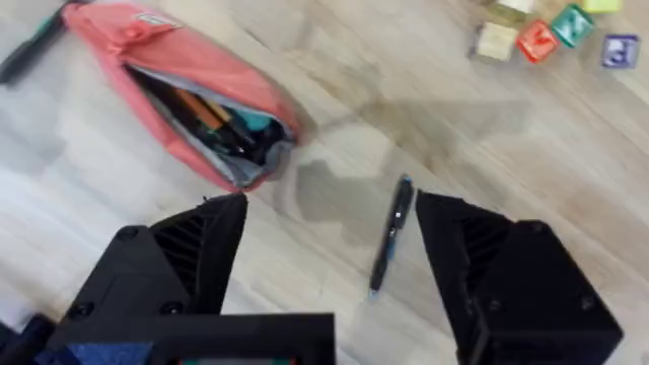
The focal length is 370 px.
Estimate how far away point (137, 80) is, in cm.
31.2
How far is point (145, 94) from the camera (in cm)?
31.5
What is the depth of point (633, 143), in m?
0.38
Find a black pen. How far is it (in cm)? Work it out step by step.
Location: (392, 232)
Opposite edges: (374, 295), (409, 176)
Apparent size = √((409 − 374)² + (295 − 176)²) = 124 px
Actual size ≈ 13.8 cm
Distance from the camera = focal length × actual size ÷ apparent size = 370 × 13.8 ÷ 124 = 41.2 cm
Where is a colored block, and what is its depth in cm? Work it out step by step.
Location: (537, 35)
Opposite edges: (525, 28), (547, 55)
Apparent size = √((547 − 525)² + (55 − 28)²) = 35 px
Actual size ≈ 3.2 cm
Distance from the camera = focal length × actual size ÷ apparent size = 370 × 3.2 ÷ 35 = 33.8 cm
